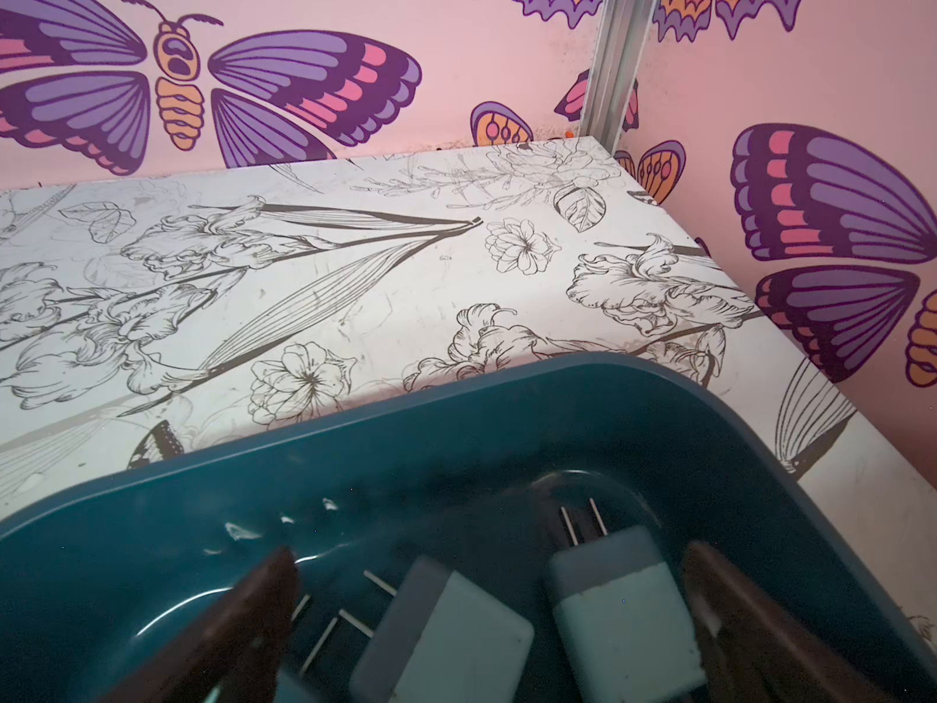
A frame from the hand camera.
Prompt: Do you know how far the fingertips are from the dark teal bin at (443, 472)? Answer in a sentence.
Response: The separation between the fingertips and the dark teal bin measures 7.1 centimetres.

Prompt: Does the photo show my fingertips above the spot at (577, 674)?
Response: Yes.

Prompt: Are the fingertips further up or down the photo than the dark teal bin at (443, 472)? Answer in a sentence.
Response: In the photo, the fingertips appear further down.

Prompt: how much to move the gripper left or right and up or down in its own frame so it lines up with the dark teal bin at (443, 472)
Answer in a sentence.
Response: To center the dark teal bin at (443, 472) on the tool axis, the gripper moves 2.1 centimetres left and 2.9 centimetres down.

